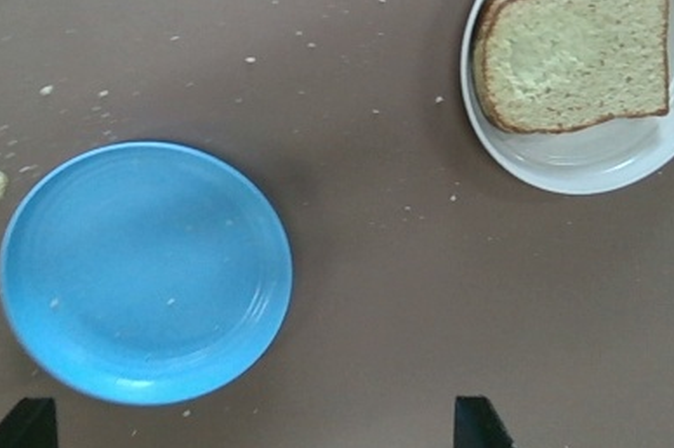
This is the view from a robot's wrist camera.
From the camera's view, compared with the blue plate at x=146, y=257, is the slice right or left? right
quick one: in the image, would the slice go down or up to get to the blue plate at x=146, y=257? down
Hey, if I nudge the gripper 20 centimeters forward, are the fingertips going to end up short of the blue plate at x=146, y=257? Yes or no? Yes.
